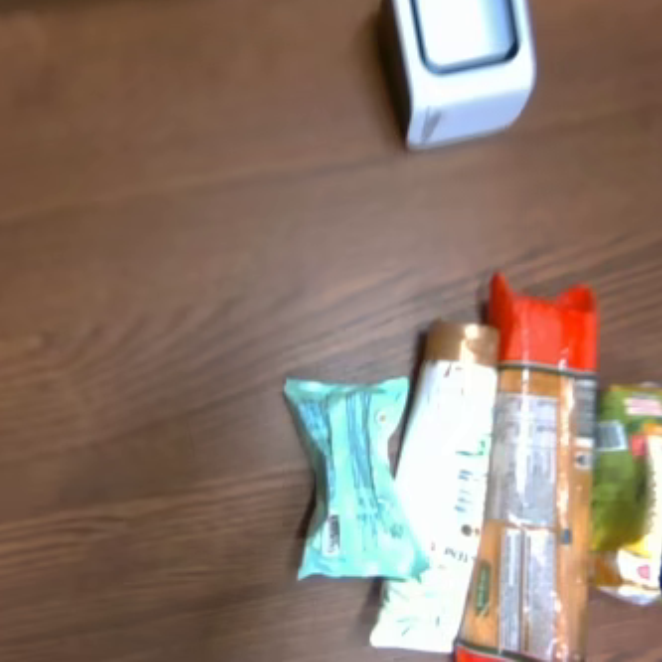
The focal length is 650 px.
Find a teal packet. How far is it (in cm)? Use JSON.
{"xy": [360, 539], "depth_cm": 39.9}
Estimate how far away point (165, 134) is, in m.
0.484
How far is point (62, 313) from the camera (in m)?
0.454
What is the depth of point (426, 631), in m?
0.393
